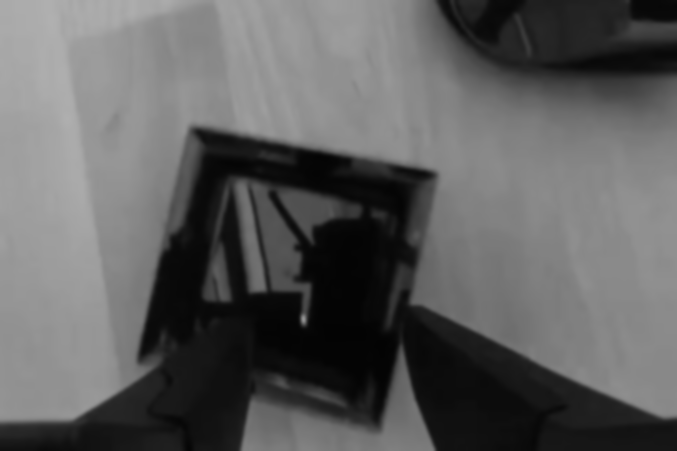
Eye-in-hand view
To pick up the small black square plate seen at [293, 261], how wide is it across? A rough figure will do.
About 3 inches.
